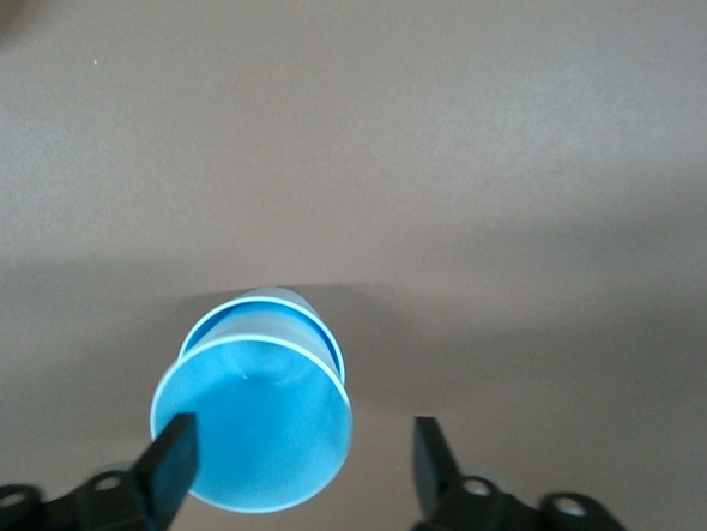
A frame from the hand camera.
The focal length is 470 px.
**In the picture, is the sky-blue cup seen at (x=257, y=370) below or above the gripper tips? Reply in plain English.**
The sky-blue cup seen at (x=257, y=370) appears above the gripper tips in the picture.

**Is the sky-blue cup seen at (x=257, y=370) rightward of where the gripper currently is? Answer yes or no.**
No.

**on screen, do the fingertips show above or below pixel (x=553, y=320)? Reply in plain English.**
The fingertips appear below pixel (x=553, y=320) in the photo.

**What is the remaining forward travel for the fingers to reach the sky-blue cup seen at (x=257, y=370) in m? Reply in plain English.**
0.109 m ahead.

